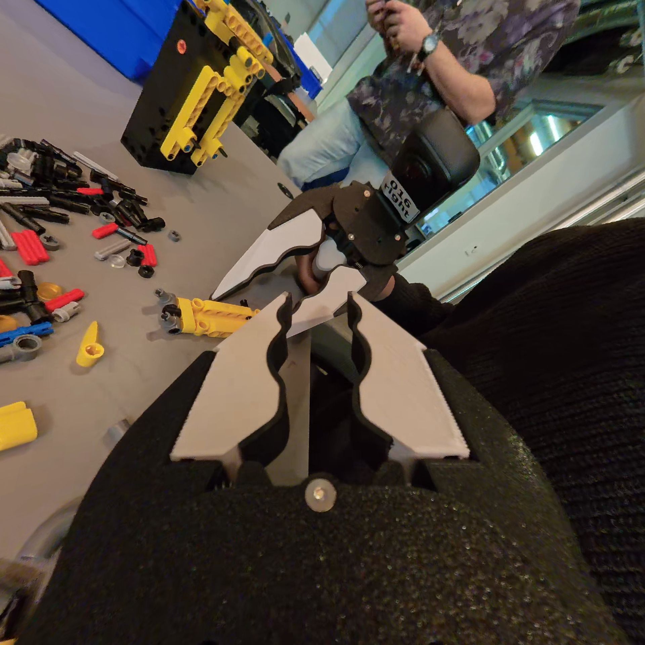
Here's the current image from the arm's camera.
Q1. The surface at (643, 402): less than 0.1 m from camera?
Options: No | Yes
A1. No

Q2. How far from the camera would you say the surface at (14, 59) is?
Options: 0.109 m | 0.179 m
A2. 0.179 m

Q3. How far is the surface at (466, 62) to the surface at (14, 59)?
Options: 1.061 m | 3.417 m | 1.904 m
A3. 1.061 m

Q4. Please tell me the depth of the surface at (466, 62) as seen from the camera.
Options: 1.717 m | 0.797 m
A4. 0.797 m

Q5. Looking at this photo, is the surface at (451, 228) farther from the camera than the surface at (275, 397)?
Options: No | Yes
A5. Yes

Q6. From where the camera stands, is the surface at (591, 75) or the surface at (536, 351) closer?
Options: the surface at (536, 351) | the surface at (591, 75)
A6. the surface at (536, 351)

